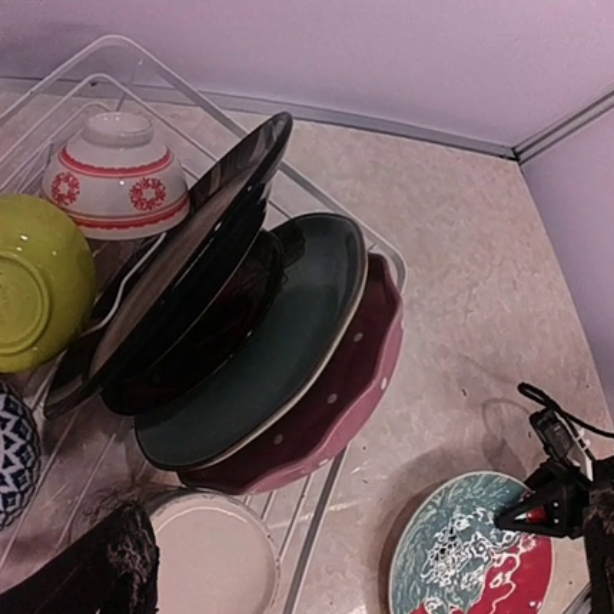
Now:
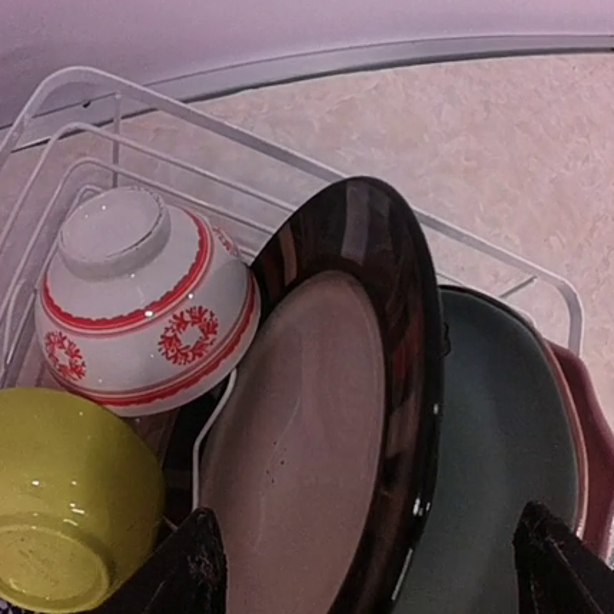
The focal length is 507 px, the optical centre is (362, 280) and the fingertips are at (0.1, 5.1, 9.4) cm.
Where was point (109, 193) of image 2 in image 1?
[121, 111]
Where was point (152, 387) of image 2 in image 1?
[115, 217]
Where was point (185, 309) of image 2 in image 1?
[150, 178]
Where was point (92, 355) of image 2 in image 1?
[85, 187]
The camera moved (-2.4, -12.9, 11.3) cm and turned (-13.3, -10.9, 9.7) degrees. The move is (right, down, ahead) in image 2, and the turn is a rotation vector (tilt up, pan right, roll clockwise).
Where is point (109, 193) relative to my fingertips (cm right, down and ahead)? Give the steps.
Same point in image 1: (121, 111)
Lens distortion: too large to triangulate
Depth: about 20.0 cm
Right of the camera: about -11.0 cm
Down from the camera: about -3.8 cm
Offset = (right, down, depth) - fingertips = (-11.0, -3.8, 20.0) - (0.1, 5.1, 9.4) = (-11.1, -8.9, 10.6) cm
Between the fingers? no
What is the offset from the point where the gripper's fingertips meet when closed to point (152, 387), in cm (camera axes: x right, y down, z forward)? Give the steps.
Same point in image 1: (115, 217)
Lens distortion: significant, but it mostly cancels in the depth
Without the rotation = (115, 217) rotated by (13.3, 10.9, -9.7) degrees = (201, 136)
Parallax in y = 136 - 387 = -251 px
Pixels from centre = 136 - 280 = -144 px
Depth = (focal length * move down - pixels from centre * move ahead) / parallax = (507 * (-12.9) - (-144) * 11.3) / (-251) = (-6540.3 - (-1627.2)) / (-251) = -4913.1 / (-251) = 19.6 cm
Right of the camera: about -8.7 cm
Down from the camera: about 4.5 cm
Offset = (right, down, depth) - fingertips = (-8.7, 4.5, 19.6) - (0.1, 5.1, 9.4) = (-8.8, -0.6, 10.2) cm
Between the fingers? no
